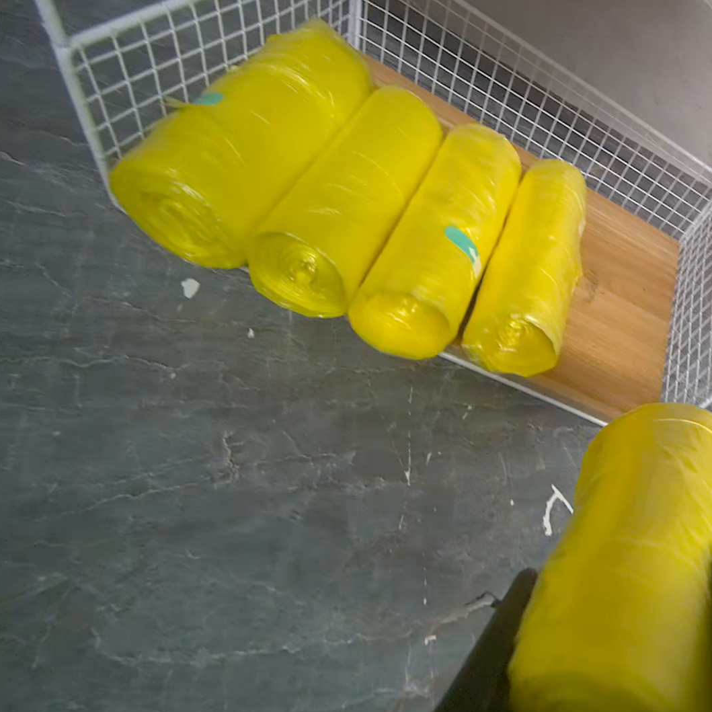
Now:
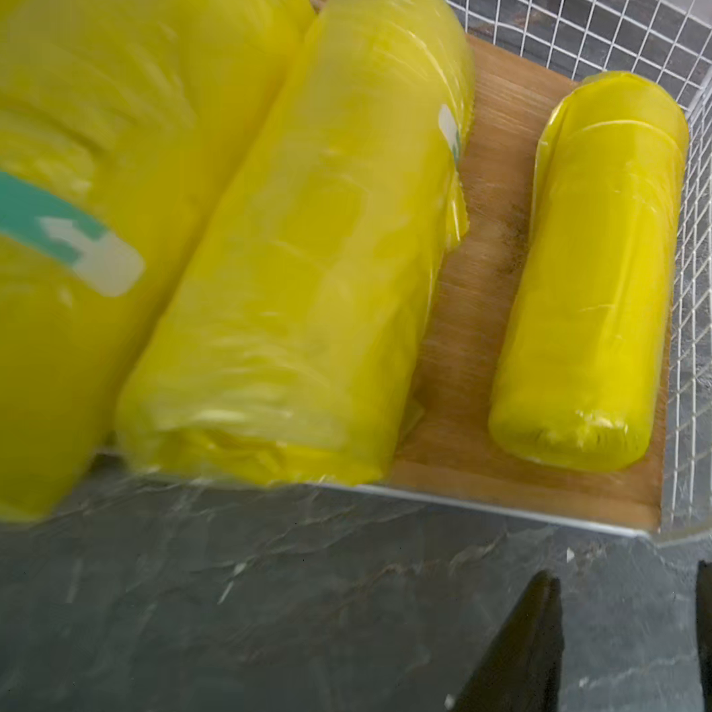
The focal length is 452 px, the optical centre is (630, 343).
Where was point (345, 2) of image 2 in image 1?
[548, 174]
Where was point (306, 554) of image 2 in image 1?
[495, 409]
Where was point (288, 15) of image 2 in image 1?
[516, 173]
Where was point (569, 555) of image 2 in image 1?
hidden
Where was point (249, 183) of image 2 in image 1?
[518, 244]
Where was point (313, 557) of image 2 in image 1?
[498, 411]
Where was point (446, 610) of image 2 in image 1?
[553, 449]
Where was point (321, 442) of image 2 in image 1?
[550, 339]
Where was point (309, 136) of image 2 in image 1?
[540, 230]
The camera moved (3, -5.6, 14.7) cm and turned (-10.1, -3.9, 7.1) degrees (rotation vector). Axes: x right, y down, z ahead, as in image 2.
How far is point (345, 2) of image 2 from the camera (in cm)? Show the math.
Same point in image 1: (548, 174)
Lens distortion: small, but non-square pixels can throw off triangulation
Depth by eye ~ 13.0 cm
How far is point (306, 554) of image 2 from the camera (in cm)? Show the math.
Same point in image 1: (495, 409)
Lens distortion: small, but non-square pixels can throw off triangulation
Depth by eye ~ 12.2 cm
